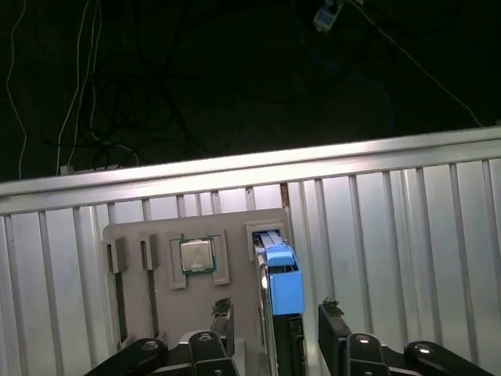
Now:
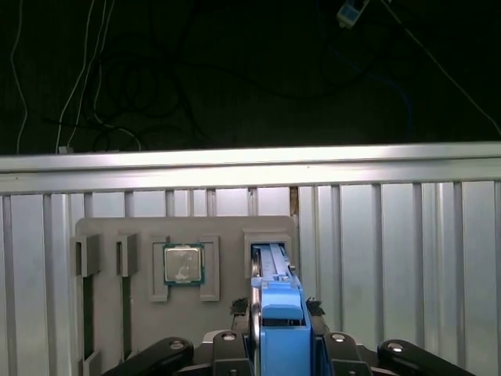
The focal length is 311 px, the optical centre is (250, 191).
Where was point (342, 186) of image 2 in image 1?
[324, 180]
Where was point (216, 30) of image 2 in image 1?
[201, 44]
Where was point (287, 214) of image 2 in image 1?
[280, 206]
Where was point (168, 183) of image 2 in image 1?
[178, 189]
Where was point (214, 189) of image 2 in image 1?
[216, 191]
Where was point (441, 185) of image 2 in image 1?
[405, 171]
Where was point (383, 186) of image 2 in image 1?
[357, 176]
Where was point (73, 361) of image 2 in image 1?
[110, 346]
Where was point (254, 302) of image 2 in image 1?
[261, 264]
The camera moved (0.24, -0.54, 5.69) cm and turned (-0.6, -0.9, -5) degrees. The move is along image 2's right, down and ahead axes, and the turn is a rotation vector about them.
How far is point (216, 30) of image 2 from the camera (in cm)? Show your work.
In image 1: (201, 44)
Lens distortion: small
Corrected for the turn = (201, 44) rotated by (0.6, 0.9, 5) degrees = (219, 37)
Disparity in y = 37 − 30 = 7 px, too small to triangulate
Depth by eye ≈ 110.9 cm
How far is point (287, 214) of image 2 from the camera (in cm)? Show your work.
In image 1: (280, 206)
Lens distortion: small
Corrected for the turn = (280, 206) rotated by (0.6, 0.9, 5) degrees = (284, 206)
Disparity in y = 206 − 214 = -8 px, too small to triangulate
Depth by eye ≈ 29.7 cm
